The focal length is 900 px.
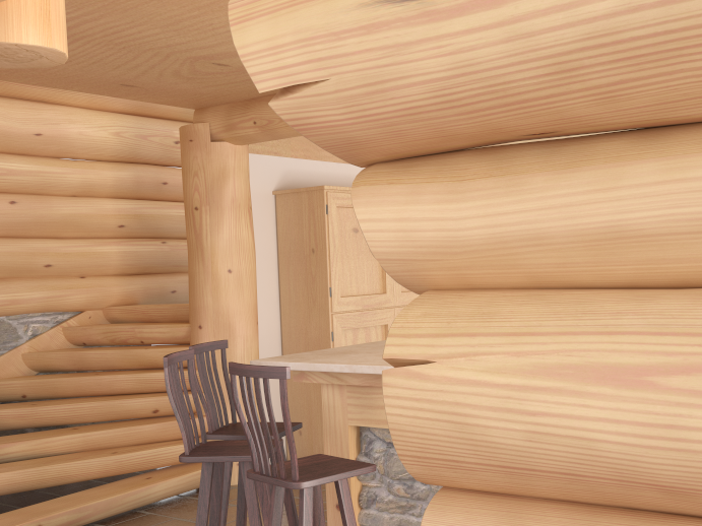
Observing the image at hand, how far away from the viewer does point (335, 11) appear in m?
2.02

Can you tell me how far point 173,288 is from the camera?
8.60m

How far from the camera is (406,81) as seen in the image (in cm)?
193

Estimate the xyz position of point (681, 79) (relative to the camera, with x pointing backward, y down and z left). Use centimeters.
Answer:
(-164, -34, -61)

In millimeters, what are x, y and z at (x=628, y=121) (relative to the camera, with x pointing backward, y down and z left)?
(-1790, -285, -558)

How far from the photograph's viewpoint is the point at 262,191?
7908 mm

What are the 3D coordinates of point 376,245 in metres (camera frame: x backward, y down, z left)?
(-2.14, -0.04, -0.06)

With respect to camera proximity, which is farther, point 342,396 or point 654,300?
point 342,396

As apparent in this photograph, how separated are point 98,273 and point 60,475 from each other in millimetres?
2217

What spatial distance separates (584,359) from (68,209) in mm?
6767

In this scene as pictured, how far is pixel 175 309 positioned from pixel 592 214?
624 centimetres

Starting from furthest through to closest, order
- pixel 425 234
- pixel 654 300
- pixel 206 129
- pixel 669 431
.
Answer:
pixel 206 129 > pixel 425 234 > pixel 654 300 > pixel 669 431

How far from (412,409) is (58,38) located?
8.58 ft

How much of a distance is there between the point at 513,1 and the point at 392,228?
602mm

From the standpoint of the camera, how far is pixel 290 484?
3571mm

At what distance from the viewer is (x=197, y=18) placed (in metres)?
4.81

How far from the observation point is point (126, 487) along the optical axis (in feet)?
21.3

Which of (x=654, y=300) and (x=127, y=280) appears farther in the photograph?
(x=127, y=280)

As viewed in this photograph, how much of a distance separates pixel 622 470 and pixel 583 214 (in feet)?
1.67

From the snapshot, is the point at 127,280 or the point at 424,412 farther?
the point at 127,280

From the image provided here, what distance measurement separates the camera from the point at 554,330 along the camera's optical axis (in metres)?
1.77

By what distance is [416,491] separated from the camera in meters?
4.10

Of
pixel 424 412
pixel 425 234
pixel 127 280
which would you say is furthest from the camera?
pixel 127 280
